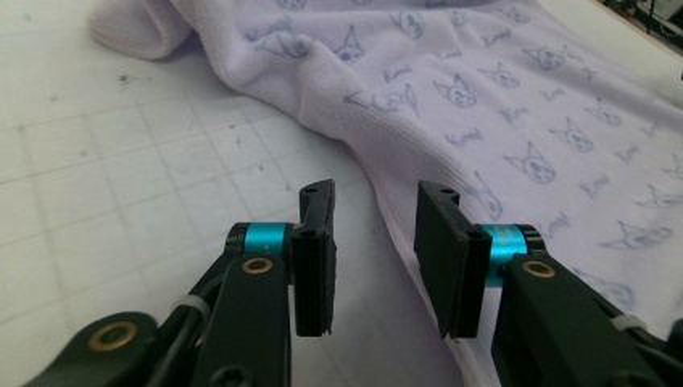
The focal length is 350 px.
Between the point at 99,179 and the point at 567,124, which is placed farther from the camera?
the point at 567,124

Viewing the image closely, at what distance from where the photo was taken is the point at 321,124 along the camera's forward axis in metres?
0.159

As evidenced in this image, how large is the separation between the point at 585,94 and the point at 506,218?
0.160m

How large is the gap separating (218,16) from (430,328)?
15.3 cm

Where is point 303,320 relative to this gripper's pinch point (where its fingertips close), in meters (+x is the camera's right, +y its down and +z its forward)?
(-0.018, 0.020, -0.038)

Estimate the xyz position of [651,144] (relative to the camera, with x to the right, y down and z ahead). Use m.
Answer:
(0.210, -0.033, 0.235)

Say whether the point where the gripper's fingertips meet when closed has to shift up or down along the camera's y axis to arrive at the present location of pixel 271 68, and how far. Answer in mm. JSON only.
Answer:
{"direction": "up", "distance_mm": 64}

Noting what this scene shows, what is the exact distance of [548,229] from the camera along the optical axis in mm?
166

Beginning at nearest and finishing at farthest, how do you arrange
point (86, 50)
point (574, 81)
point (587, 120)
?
1. point (86, 50)
2. point (587, 120)
3. point (574, 81)

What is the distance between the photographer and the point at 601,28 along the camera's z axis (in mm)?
361

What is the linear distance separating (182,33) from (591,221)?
222mm

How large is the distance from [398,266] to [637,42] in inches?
16.12

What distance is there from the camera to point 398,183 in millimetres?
137

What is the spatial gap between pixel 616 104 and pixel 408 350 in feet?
0.834

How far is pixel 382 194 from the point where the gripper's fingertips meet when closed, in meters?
0.028

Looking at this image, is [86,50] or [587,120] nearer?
[86,50]

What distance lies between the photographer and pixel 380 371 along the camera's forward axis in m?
0.112

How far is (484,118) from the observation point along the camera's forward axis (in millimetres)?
200

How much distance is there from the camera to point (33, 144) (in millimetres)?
125

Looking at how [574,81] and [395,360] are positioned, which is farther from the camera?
[574,81]

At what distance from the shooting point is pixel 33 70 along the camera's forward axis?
0.144m

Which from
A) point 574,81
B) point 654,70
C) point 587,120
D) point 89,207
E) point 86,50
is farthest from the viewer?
point 654,70

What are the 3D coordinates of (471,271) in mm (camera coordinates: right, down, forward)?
(27, 16, 72)

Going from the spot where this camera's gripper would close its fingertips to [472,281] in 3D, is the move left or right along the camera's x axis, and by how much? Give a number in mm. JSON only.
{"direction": "right", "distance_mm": 18}

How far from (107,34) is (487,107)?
0.663 feet

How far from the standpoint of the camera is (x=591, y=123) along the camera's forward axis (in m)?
0.231

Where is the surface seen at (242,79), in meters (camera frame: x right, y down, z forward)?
(-0.046, -0.053, 0.162)
